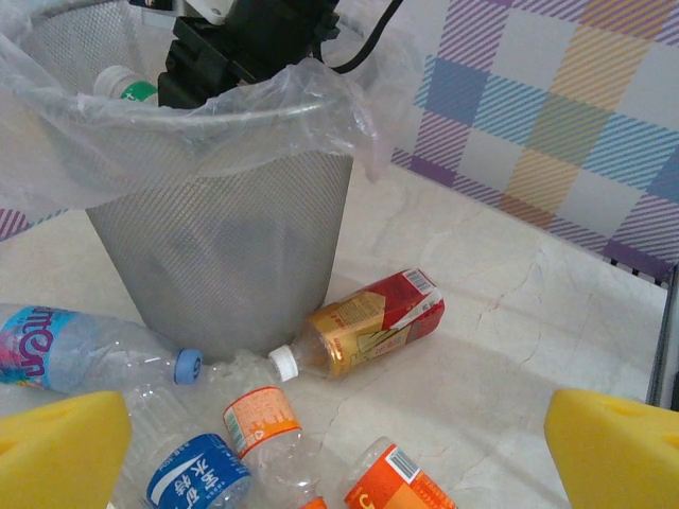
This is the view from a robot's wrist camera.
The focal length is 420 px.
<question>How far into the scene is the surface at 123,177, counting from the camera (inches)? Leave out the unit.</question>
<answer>9.7</answer>
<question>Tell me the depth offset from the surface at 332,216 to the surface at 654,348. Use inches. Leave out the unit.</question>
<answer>5.0</answer>
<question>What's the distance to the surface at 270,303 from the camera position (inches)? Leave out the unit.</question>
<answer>14.7</answer>
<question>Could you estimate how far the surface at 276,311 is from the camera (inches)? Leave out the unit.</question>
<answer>15.2</answer>
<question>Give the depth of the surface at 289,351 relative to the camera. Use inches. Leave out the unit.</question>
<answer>15.2</answer>
